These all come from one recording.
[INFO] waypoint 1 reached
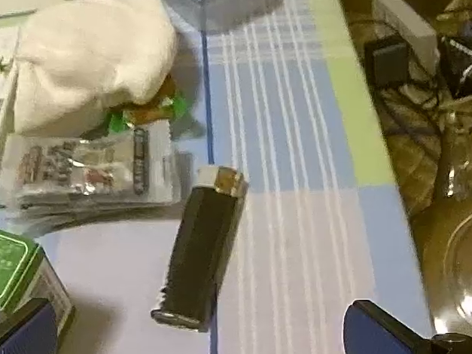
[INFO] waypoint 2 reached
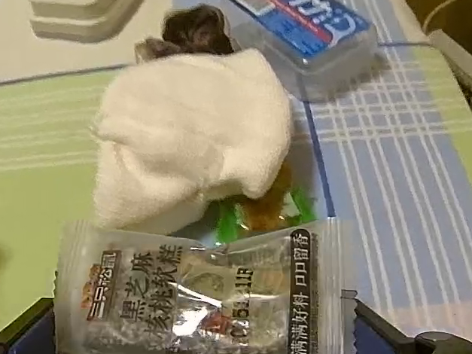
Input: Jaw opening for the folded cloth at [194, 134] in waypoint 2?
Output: around 84mm
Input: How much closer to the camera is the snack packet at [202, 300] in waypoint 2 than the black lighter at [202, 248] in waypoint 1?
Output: 122mm
